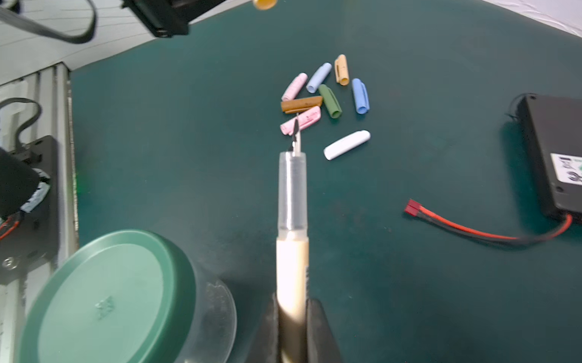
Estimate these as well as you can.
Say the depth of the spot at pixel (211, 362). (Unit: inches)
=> 7.7 inches.
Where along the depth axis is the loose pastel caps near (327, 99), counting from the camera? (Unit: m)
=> 0.341 metres.
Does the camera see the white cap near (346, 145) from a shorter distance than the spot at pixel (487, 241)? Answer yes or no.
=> No.
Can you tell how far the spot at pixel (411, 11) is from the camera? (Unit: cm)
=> 45.5 centimetres.
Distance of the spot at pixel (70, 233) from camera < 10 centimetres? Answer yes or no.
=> No.
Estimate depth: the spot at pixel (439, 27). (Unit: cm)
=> 41.8 centimetres.
